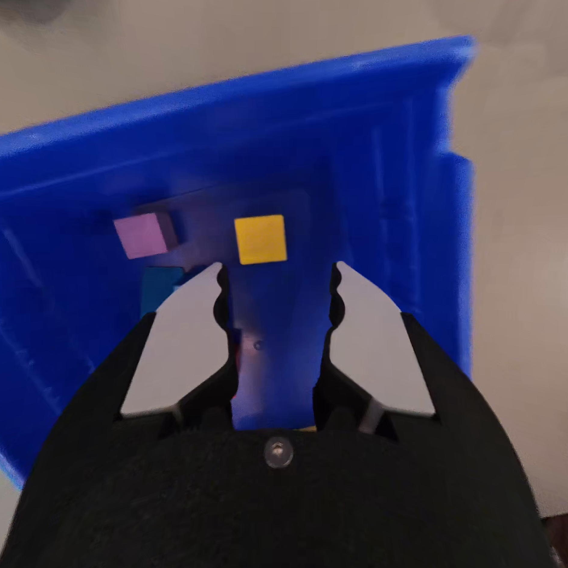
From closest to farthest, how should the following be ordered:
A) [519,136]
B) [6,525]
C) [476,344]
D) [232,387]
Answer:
[232,387] → [519,136] → [476,344] → [6,525]

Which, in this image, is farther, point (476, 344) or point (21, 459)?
point (476, 344)

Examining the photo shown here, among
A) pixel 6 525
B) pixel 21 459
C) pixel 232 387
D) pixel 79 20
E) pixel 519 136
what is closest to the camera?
pixel 232 387

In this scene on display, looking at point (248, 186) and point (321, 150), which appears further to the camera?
point (248, 186)

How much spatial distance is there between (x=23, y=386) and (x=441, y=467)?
16.7 centimetres

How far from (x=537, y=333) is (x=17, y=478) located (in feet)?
1.253

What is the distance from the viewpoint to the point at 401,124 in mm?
104

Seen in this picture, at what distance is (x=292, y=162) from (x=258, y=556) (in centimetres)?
17.1

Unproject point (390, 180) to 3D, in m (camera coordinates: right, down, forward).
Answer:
(0.053, -0.052, 0.122)

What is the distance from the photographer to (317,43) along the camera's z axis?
0.501 feet

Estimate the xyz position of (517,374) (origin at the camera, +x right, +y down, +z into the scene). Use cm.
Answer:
(23.5, 9.0, 24.8)

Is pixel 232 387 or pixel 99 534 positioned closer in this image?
pixel 99 534

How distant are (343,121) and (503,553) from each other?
135mm

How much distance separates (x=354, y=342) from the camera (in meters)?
0.079

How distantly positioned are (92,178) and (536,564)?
0.166 metres

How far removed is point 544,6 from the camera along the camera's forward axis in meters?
0.157

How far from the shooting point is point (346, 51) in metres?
0.155

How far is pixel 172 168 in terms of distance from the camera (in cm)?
11.6

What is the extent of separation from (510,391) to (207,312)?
32.5 centimetres

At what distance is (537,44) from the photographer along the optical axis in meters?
0.163

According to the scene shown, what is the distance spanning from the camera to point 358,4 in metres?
0.148

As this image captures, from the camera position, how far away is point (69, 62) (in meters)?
0.144

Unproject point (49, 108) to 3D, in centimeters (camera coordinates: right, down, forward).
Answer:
(-14.7, -11.1, 15.0)
